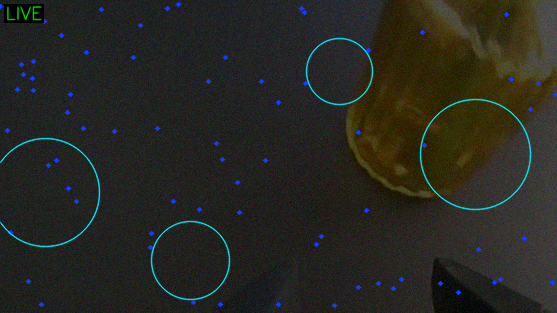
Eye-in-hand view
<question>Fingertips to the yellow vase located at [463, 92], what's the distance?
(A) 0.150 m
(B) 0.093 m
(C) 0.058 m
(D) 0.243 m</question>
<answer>(C)</answer>
